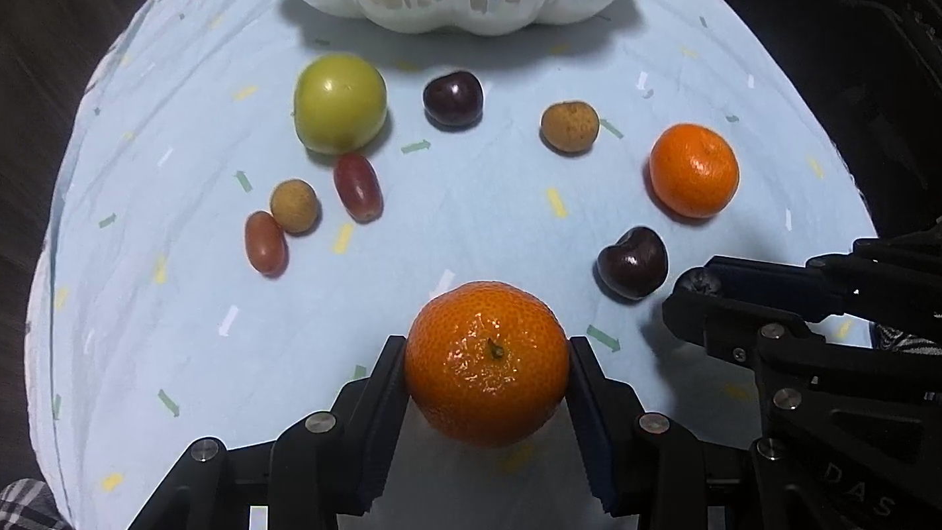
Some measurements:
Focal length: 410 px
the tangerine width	4.3 cm.
